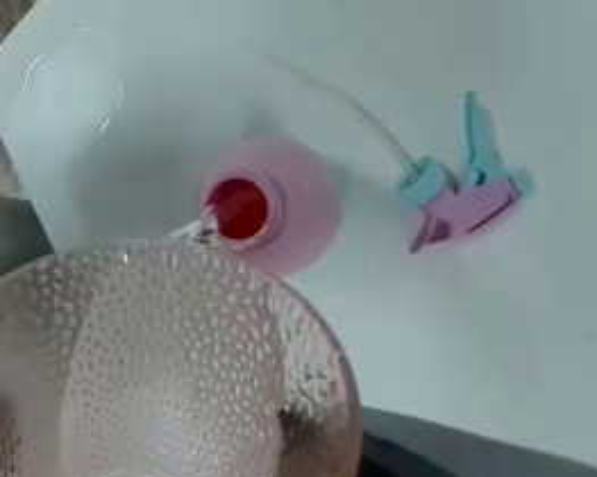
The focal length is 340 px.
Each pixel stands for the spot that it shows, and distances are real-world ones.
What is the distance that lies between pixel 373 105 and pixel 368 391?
20.9 cm

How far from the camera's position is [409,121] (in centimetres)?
25.3

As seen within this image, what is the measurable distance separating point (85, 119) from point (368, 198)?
0.817 ft

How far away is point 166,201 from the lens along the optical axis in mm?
265

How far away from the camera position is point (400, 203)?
259 millimetres

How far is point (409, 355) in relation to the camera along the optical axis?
0.885 feet

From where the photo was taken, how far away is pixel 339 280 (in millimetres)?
266

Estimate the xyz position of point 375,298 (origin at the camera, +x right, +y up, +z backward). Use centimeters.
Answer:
(5.7, -4.3, -26.7)

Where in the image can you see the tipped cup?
[132, 403]

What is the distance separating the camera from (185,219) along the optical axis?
26.6cm

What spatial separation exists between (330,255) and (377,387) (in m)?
0.109

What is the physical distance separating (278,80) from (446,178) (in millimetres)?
133

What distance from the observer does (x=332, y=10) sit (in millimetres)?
246

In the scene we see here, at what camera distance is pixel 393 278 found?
0.265 meters

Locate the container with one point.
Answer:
(278, 205)

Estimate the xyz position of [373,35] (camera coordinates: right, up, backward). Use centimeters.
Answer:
(6.3, 14.4, -24.7)
